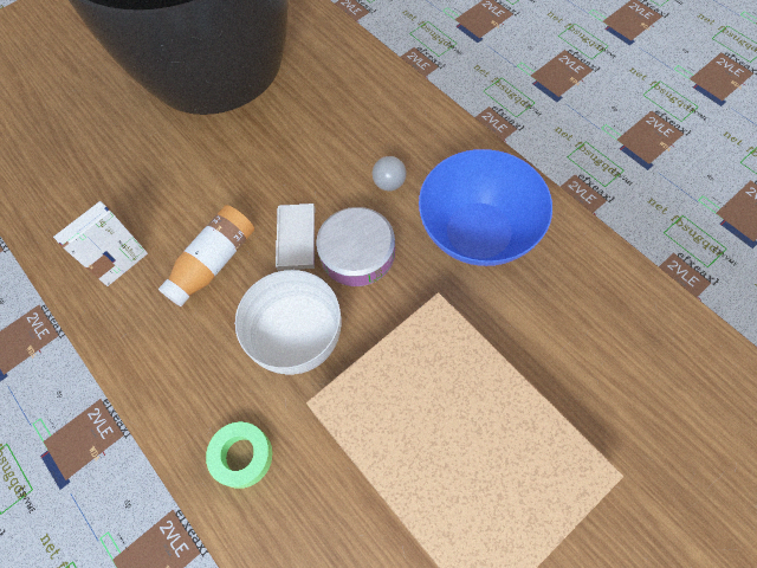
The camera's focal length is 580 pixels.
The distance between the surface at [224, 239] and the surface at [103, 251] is 125 mm.
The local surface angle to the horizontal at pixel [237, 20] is 87°.
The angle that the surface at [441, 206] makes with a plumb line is 37°.
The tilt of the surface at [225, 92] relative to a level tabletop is 74°.
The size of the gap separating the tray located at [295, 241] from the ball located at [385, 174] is 74 mm.
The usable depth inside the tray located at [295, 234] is 8 mm.
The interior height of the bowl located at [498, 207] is 56 mm.
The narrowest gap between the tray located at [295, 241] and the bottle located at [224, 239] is 25 mm.
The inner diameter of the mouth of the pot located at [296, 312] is 101 mm.
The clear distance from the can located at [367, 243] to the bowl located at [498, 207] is 36 mm.
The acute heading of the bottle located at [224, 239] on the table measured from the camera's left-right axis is 56°.
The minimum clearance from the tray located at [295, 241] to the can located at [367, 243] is 6 mm.
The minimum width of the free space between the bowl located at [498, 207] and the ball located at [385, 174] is 45 mm.
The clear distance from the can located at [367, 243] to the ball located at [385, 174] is 39 mm.
